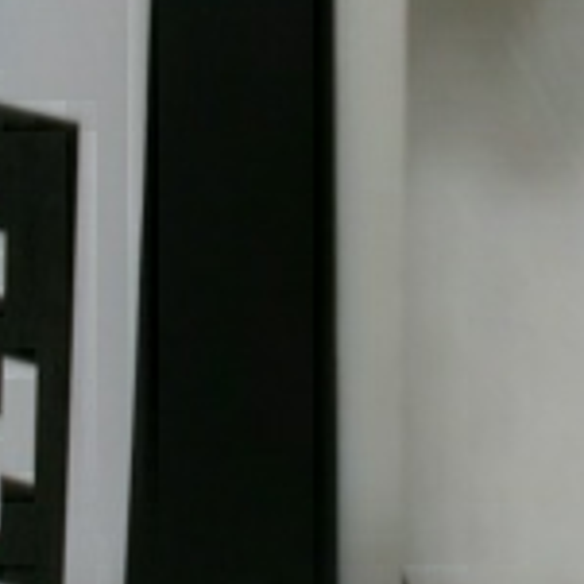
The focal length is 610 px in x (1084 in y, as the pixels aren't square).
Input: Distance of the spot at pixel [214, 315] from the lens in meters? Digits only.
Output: 0.103
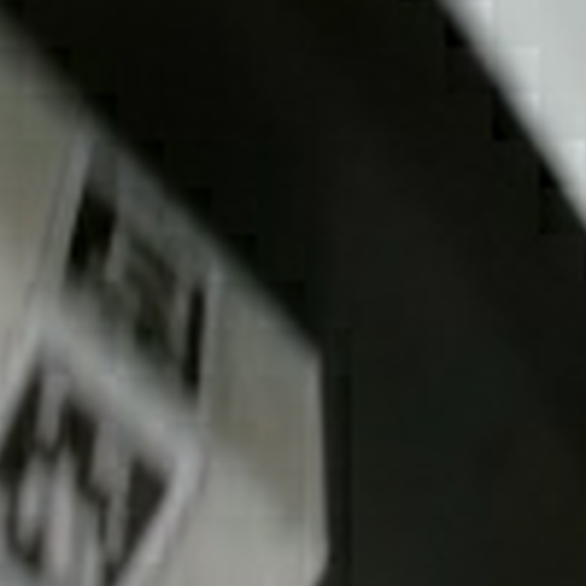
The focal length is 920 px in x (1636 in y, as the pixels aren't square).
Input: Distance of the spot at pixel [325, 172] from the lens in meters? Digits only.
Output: 0.146
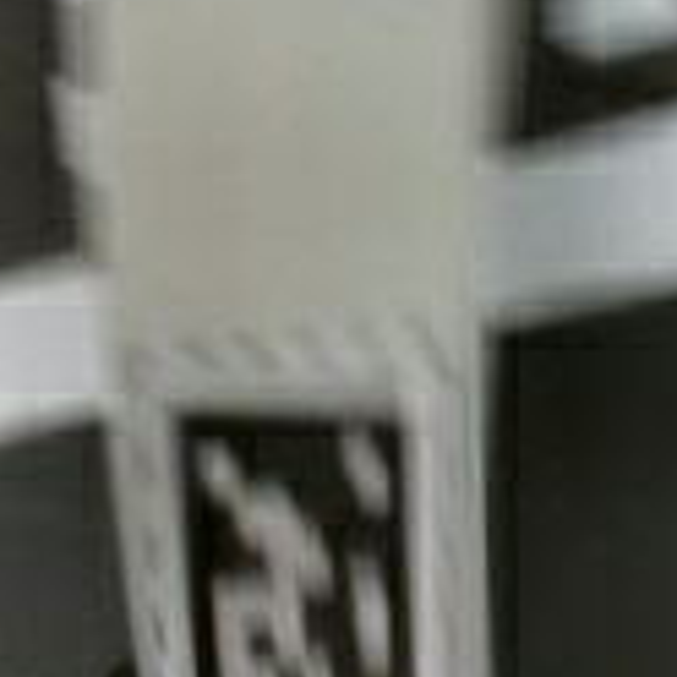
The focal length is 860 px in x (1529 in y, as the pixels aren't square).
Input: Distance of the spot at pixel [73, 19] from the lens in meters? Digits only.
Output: 0.102
